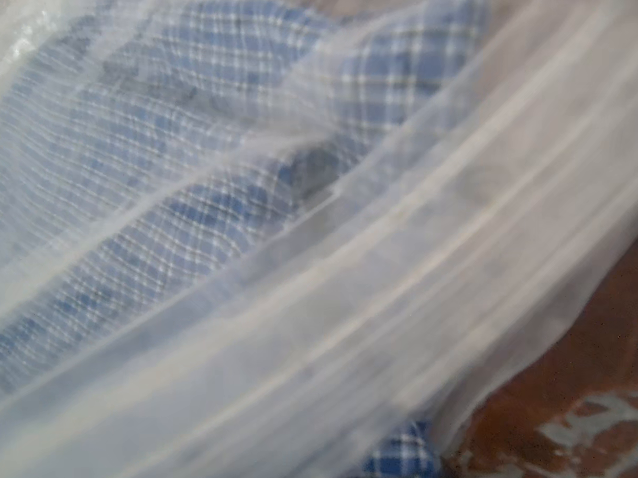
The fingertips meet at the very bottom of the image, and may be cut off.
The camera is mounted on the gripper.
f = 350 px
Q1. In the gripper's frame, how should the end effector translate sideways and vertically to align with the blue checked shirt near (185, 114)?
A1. To center the blue checked shirt near (185, 114) on the tool axis, the gripper moves 3.8 cm left and 7.8 cm up.

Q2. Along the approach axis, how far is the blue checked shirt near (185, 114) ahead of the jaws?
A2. The blue checked shirt near (185, 114) is 4.5 cm ahead.

